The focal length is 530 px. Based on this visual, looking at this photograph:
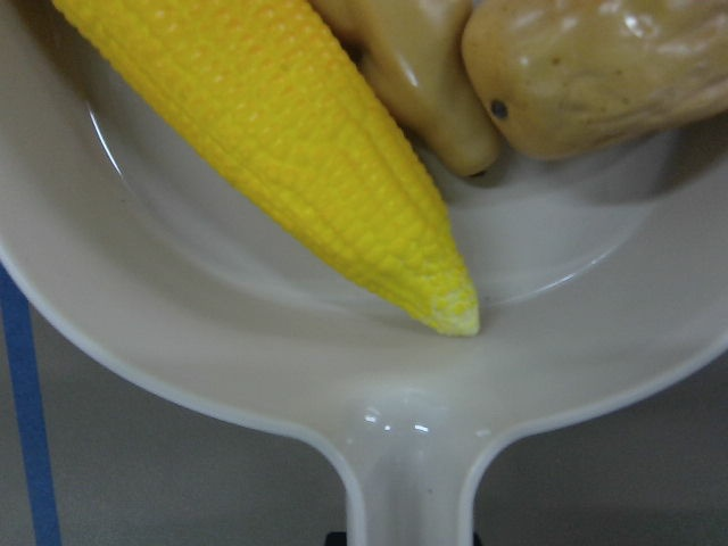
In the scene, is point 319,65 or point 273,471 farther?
point 273,471

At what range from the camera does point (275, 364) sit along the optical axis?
15.2 cm

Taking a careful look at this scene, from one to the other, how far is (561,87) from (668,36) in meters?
0.023

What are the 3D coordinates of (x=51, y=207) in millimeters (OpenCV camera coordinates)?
(-86, -19, 146)

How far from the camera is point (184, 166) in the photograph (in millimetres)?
175

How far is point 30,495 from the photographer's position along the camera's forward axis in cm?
20.7

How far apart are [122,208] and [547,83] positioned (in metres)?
0.130

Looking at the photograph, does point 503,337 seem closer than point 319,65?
No

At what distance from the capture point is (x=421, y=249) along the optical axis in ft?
0.485

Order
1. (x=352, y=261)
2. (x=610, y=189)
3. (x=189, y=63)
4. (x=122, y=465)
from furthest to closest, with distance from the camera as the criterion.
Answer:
(x=122, y=465) > (x=610, y=189) > (x=352, y=261) > (x=189, y=63)

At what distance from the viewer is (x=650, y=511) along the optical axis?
8.45 inches

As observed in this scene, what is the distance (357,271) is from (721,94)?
100mm

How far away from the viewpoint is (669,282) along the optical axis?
15.2 cm

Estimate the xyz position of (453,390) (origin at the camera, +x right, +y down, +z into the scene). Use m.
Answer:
(0.025, 0.032, 0.149)

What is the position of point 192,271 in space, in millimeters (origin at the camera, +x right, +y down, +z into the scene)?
(-56, -2, 173)

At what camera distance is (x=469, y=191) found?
0.582 feet

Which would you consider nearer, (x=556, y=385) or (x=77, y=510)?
(x=556, y=385)

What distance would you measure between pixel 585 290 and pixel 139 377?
0.133 metres

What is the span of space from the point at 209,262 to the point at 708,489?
0.706 feet

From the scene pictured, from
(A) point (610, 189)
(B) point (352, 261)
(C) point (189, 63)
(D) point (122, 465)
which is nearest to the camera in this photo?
(C) point (189, 63)

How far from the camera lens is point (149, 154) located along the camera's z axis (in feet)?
0.572

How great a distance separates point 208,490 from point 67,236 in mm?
116

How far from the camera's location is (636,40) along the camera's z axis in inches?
4.52
